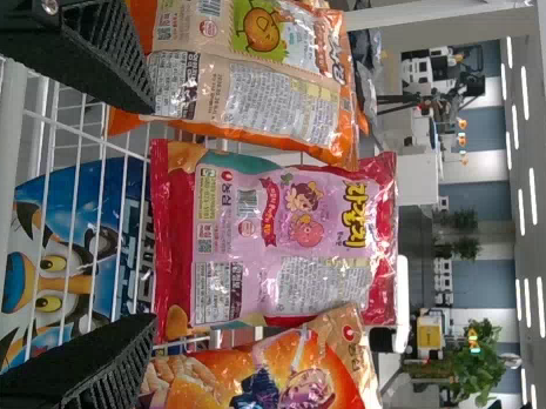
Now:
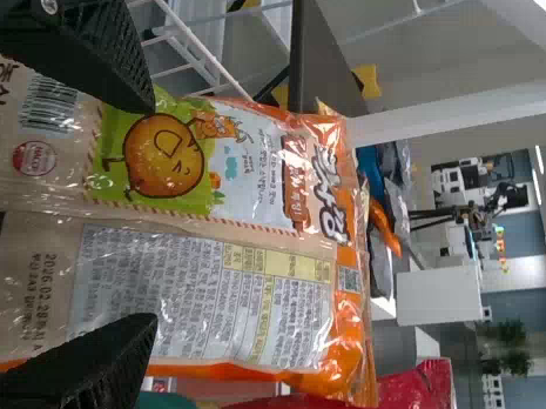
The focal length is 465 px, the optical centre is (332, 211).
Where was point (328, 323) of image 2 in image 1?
[335, 124]
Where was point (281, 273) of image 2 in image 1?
[314, 95]
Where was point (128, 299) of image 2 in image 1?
[249, 99]
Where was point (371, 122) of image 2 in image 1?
[360, 15]
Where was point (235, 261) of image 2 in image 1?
[294, 86]
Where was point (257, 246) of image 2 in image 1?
[304, 80]
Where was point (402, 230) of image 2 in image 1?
[370, 110]
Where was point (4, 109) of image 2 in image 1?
[191, 3]
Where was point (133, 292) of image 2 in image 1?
[251, 96]
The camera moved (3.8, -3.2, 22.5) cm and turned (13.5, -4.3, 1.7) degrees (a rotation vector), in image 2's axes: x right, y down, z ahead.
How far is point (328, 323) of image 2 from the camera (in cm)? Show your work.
In image 1: (335, 124)
Lens distortion: small
Without the rotation = (335, 124) rotated by (-13.5, 4.3, -1.7) degrees = (369, 234)
Shift in y = 234 - 323 = -89 px
Pixels from centre = 234 - 211 = 23 px
Depth = (focal length * move down - pixels from centre * move ahead) / shift = (465 * (-3.2) - 23 * 22.5) / (-89) = (-1488 - 517.5) / (-89) = -2005.5 / (-89) = 22.5 cm
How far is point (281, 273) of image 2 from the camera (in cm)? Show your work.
In image 1: (314, 95)
Lens distortion: small
Without the rotation = (314, 95) rotated by (-13.5, 4.3, -1.7) degrees = (347, 207)
Shift in x = 347 - 281 = 66 px
Pixels from centre = 347 - 332 = 15 px
Depth = (focal length * move right - pixels from centre * move ahead) / shift = (465 * 3.8 - 15 * 22.5) / 66 = (1767 - 337.5) / 66 = 1429.5 / 66 = 21.7 cm
